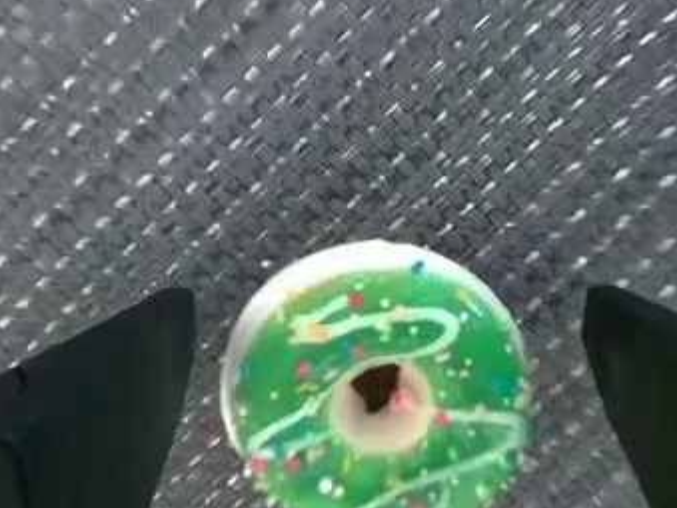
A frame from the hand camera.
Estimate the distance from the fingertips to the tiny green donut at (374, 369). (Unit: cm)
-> 1.5 centimeters.
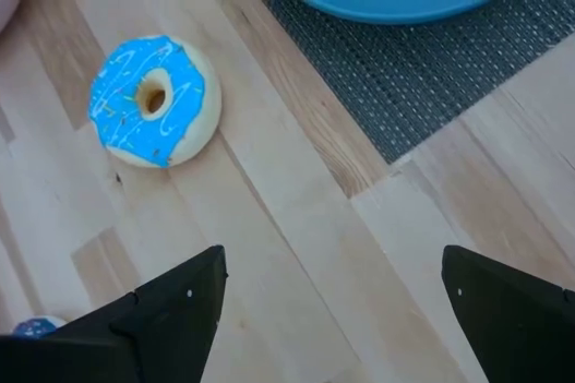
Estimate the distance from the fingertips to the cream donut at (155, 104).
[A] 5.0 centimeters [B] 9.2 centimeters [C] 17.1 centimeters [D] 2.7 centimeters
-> C
